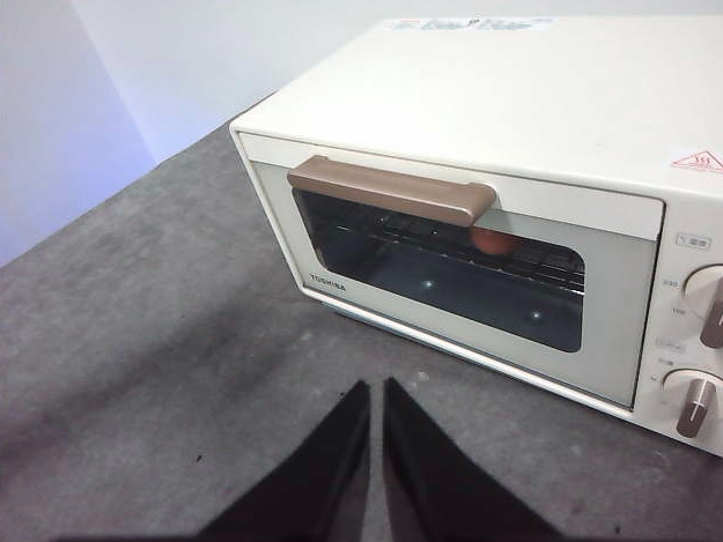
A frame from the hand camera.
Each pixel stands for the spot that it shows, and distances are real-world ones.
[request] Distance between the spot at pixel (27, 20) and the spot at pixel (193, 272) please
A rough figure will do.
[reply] Around 0.86 metres.
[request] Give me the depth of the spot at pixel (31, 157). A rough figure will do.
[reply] Around 1.19 metres.
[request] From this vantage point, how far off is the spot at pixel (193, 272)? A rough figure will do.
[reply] Around 0.62 metres.
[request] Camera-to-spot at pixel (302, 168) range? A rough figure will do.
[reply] Around 0.34 metres.
